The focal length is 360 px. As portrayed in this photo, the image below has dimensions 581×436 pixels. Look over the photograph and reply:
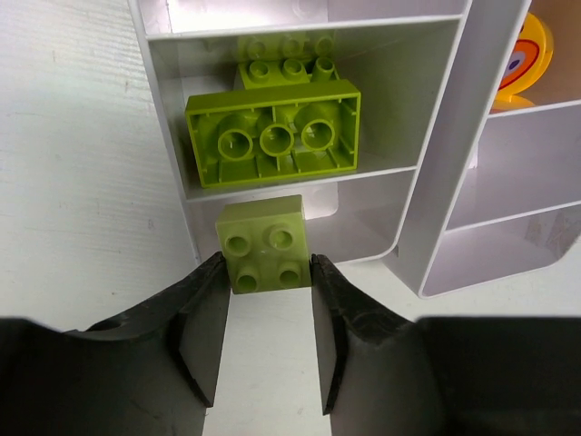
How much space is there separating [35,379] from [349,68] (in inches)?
6.97

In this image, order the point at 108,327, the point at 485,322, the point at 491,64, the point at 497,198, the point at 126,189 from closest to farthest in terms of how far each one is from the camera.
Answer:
1. the point at 485,322
2. the point at 108,327
3. the point at 491,64
4. the point at 497,198
5. the point at 126,189

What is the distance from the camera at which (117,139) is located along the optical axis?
20.0cm

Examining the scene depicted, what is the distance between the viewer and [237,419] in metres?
0.28

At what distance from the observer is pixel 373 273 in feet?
0.87

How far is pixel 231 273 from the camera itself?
140 millimetres

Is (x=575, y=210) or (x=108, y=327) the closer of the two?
(x=108, y=327)

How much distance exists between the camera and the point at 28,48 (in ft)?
0.59

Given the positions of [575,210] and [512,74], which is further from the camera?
[575,210]

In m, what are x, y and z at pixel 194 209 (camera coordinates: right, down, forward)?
(-0.037, -0.005, 0.149)

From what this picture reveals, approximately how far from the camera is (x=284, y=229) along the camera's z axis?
0.423 feet

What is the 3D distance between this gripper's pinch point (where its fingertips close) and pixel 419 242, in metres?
0.08

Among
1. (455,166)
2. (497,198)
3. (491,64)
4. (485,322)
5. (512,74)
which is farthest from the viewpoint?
(497,198)

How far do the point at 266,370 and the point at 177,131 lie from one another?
20.6 centimetres

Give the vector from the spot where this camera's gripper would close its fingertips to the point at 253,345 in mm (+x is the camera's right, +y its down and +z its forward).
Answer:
(-17, 74, 110)

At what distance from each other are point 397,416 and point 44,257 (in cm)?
22.5

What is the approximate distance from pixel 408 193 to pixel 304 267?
0.183ft

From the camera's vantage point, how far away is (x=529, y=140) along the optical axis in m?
0.21

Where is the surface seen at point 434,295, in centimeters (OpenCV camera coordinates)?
(8.2, 4.0, 19.3)

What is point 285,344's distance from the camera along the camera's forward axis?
0.27 meters

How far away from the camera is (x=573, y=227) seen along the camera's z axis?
19.2 centimetres

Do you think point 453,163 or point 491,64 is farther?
point 453,163

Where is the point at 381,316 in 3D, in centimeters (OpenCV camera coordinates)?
(2.3, 2.2, 8.2)

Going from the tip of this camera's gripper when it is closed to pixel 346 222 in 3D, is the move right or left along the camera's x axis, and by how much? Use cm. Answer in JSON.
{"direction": "right", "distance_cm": 4.3}

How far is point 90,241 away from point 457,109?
20.5 cm

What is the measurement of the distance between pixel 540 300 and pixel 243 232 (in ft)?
1.01

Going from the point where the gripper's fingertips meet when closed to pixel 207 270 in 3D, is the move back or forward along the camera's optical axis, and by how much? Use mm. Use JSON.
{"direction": "back", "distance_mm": 30}
